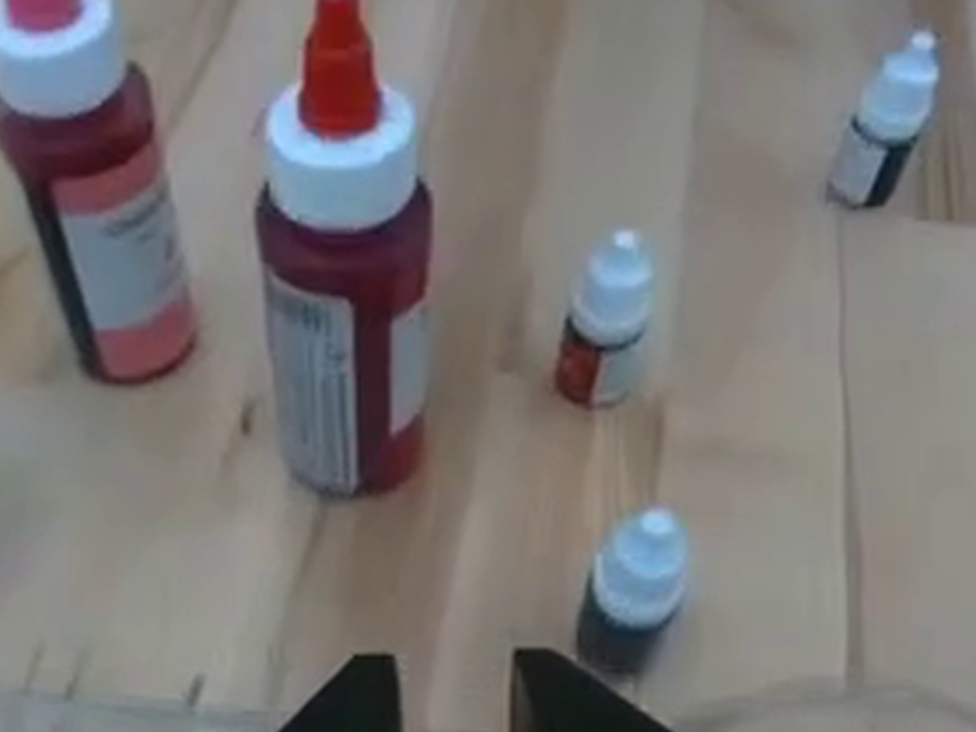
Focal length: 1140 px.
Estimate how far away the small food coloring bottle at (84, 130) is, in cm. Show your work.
Physical size ≈ 3.2 cm
Edges: (9, 159), (153, 105)
Size in the image = √((153 − 9)² + (159 − 105)²) = 154 px
Distance from the camera = focal length × physical size ÷ size in the image = 1140 × 3.2 ÷ 154 = 23.7 cm
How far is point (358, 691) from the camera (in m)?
0.096
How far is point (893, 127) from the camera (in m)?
0.307
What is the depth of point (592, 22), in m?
0.380
